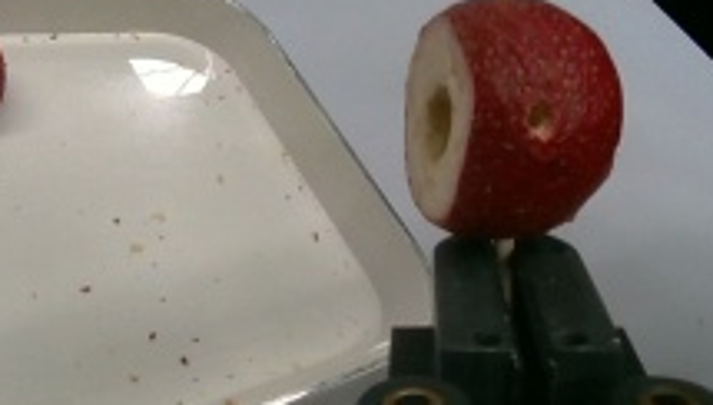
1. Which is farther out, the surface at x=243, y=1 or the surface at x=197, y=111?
Farther: the surface at x=243, y=1
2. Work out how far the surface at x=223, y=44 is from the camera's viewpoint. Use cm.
Approximately 25.3 cm.
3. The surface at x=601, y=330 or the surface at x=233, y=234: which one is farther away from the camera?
That would be the surface at x=233, y=234.
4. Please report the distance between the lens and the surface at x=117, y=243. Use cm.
The surface at x=117, y=243 sits about 18.8 cm away.
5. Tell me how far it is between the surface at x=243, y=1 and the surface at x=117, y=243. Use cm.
It comes to 13.4 cm.
